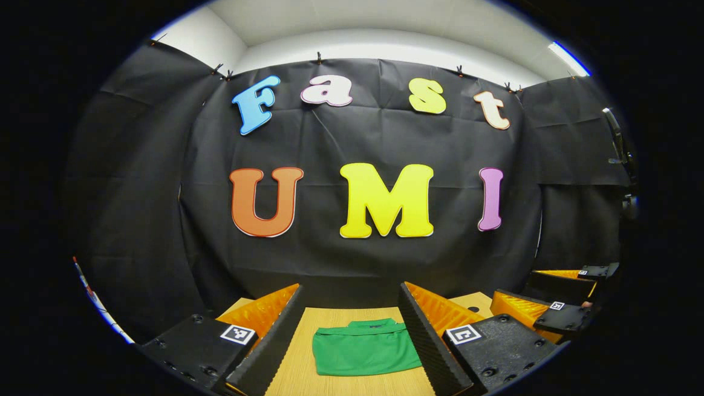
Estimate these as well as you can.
**Question:** distance camera the green shirt at (366, 350)
Tell me briefly.
**Answer:** The green shirt at (366, 350) appears at a camera distance of 364mm.

**Question:** Would the surface at (387, 121) be farther from the viewpoint than the surface at (365, 350)? (yes/no)
**Answer:** yes

**Question:** How far is the surface at (447, 154) from where the picture was taken? Tell me briefly.
**Answer:** The z-distance from the camera to the surface at (447, 154) is 680mm.

**Question:** Distance of the surface at (368, 101) from the lens? Tell me briefly.
**Answer:** The depth of the surface at (368, 101) is 703mm.

**Question:** depth of the surface at (518, 185)
Tell me briefly.
**Answer:** Measured from the camera, the surface at (518, 185) is 631mm away.

